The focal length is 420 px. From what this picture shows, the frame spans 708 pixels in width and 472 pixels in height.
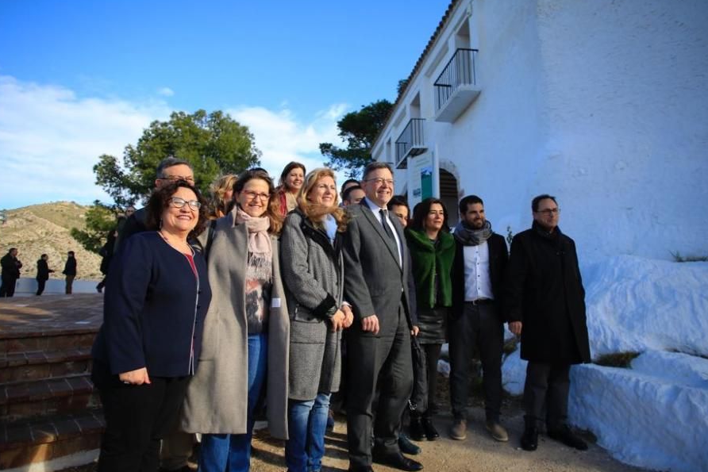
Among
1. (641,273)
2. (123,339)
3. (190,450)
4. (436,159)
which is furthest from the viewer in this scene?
(436,159)

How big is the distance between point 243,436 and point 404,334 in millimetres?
1209

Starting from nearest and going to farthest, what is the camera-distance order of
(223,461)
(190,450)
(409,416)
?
(223,461), (190,450), (409,416)

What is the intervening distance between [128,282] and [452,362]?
261 centimetres

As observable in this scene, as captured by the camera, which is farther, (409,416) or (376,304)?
(409,416)

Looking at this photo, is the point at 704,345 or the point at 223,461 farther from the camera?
the point at 704,345

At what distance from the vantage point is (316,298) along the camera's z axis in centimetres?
241

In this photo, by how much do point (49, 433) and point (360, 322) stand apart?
2209 mm

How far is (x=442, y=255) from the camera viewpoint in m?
3.44

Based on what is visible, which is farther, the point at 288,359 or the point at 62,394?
the point at 62,394

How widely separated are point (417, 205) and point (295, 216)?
140 cm

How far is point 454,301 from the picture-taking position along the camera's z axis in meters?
3.55

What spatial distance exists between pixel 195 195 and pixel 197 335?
2.43ft

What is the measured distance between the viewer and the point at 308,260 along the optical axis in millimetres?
2556

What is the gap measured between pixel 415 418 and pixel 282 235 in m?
1.96

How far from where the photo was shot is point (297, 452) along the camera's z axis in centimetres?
242

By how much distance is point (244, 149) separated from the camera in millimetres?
25152

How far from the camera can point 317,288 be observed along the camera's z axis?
2.45m

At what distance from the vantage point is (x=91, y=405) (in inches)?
128

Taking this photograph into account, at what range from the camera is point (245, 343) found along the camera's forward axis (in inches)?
89.8

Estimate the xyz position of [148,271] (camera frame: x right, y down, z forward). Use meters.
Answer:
(-0.95, 0.17, 1.92)

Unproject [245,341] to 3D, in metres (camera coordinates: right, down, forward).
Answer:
(-0.60, 0.58, 2.28)

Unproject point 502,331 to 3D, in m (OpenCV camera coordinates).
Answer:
(1.25, 0.80, 3.50)
